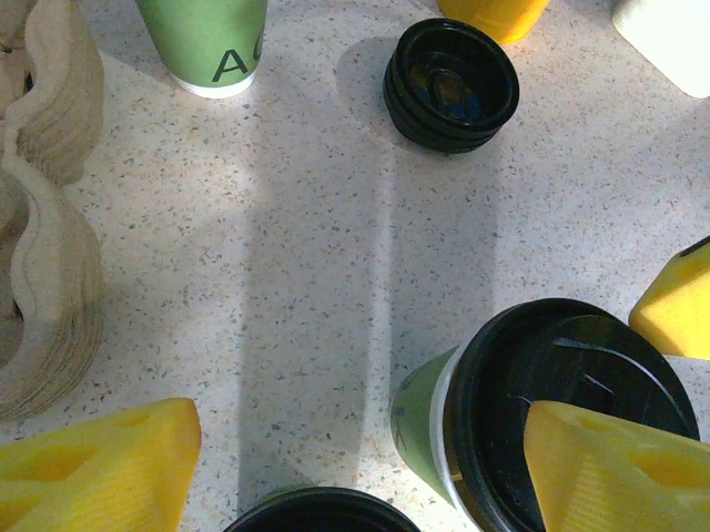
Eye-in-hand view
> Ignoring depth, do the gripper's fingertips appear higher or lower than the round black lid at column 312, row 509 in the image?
In the image, the gripper's fingertips appear higher than the round black lid at column 312, row 509.
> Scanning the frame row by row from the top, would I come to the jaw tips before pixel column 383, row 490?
Yes.
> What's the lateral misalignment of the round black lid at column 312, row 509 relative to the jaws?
Looks like 1.4 cm to the left.
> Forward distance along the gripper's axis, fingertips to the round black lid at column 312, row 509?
Roughly 1.4 cm ahead of the tips.
